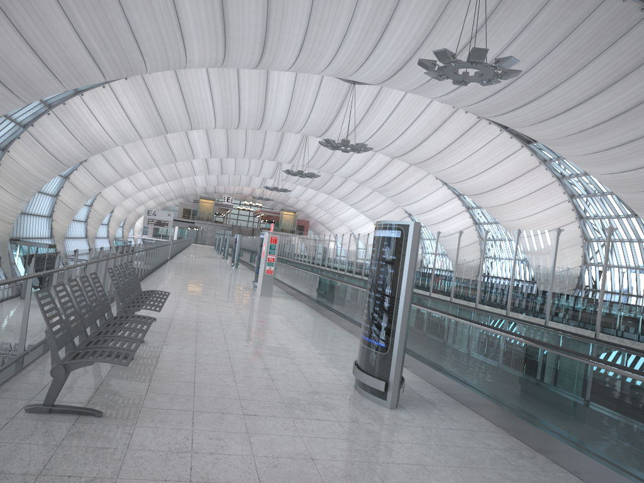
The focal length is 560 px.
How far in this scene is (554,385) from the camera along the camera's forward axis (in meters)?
4.85

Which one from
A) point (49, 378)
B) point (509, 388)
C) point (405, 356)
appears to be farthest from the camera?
point (405, 356)

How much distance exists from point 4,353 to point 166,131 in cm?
4376

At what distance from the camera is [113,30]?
24.7 meters

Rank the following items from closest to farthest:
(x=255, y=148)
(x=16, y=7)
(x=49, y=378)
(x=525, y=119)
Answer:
(x=49, y=378) → (x=16, y=7) → (x=525, y=119) → (x=255, y=148)

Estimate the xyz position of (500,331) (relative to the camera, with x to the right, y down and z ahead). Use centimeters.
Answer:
(184, 92, 574)

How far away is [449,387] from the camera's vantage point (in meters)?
6.50

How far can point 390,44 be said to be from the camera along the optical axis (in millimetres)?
27861

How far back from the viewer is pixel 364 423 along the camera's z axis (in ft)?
16.2

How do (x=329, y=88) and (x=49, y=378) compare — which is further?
(x=329, y=88)

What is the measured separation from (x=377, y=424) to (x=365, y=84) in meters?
38.6

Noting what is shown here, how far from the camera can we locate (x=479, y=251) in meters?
9.58

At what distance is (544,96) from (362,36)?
10.7 m

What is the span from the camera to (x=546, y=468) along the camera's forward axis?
4393 mm

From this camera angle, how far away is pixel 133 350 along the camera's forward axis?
14.9 feet

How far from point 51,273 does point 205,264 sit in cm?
2543

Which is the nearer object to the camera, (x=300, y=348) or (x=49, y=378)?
(x=49, y=378)

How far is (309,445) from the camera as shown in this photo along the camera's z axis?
4.18 metres

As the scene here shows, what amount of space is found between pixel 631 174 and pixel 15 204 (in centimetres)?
4339

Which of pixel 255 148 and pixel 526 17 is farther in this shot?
pixel 255 148

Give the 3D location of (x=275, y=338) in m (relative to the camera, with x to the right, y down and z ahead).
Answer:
(-0.75, 1.55, 8.94)

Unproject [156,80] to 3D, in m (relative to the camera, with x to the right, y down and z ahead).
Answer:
(-11.72, -11.41, 39.43)

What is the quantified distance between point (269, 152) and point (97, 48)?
3891 centimetres
